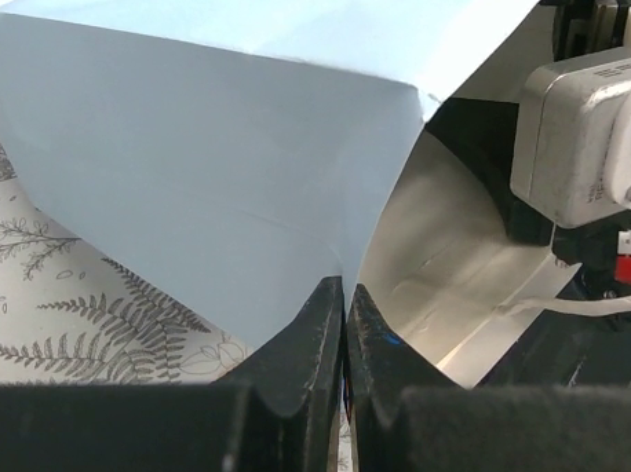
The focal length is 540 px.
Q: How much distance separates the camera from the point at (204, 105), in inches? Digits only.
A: 5.7
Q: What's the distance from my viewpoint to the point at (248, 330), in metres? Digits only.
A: 0.181
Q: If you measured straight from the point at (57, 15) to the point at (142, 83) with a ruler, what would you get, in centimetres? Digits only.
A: 5.2
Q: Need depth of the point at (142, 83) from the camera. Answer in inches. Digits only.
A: 6.3
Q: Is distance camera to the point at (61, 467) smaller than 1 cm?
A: no
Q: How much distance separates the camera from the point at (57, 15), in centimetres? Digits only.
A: 18.2
